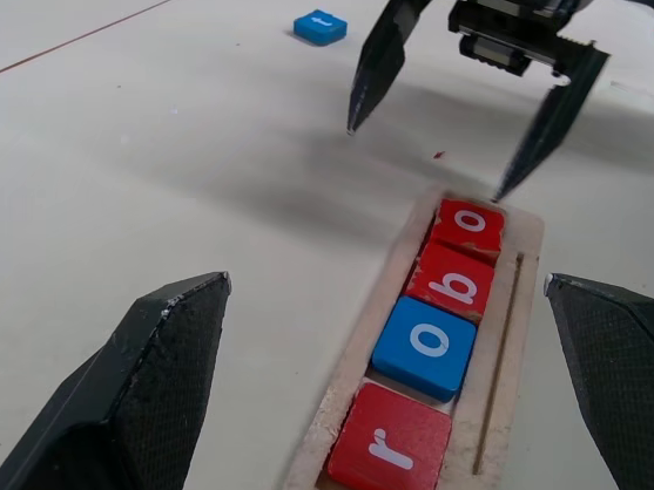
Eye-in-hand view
[request] Roughly how far is the surface at (364, 84) from the surface at (480, 25) in the actual scene (mm)?
[reply] 62 mm
[request] At which pixel can you see the wooden tray, and how far away, in mm?
[reply] (504, 359), 168 mm
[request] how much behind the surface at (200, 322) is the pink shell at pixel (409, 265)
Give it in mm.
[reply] I can't answer that: there isn't a pink shell in the photo.
